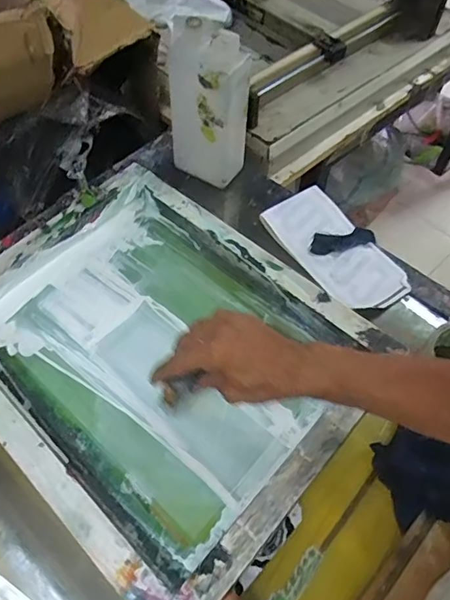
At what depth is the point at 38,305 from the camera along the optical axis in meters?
0.63

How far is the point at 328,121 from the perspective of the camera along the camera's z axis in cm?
90.6

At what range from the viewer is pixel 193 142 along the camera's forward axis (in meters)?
0.71

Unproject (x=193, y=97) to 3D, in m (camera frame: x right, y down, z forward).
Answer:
(-0.041, -0.266, 0.659)

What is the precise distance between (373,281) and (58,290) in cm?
41.7

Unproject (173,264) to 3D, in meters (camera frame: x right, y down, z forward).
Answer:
(-0.068, -0.046, 0.657)

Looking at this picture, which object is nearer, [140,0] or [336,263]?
[336,263]

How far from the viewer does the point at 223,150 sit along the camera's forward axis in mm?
701

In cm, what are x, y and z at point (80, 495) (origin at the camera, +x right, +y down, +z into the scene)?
(-13.3, 18.0, 45.6)

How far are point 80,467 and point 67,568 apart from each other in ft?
0.32

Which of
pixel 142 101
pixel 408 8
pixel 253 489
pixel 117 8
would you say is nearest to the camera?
pixel 253 489

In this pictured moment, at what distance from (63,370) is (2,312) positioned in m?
0.12

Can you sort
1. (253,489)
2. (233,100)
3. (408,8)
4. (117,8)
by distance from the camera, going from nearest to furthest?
(253,489), (233,100), (117,8), (408,8)

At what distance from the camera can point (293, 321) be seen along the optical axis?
606mm

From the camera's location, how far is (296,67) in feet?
2.90

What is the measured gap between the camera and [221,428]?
0.53m

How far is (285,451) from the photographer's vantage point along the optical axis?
1.677 feet

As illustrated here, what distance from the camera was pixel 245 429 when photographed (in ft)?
1.73

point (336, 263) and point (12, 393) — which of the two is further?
point (336, 263)

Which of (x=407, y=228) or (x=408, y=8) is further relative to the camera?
(x=407, y=228)

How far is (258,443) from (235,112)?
424mm

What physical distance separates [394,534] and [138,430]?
296 millimetres

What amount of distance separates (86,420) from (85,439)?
21mm
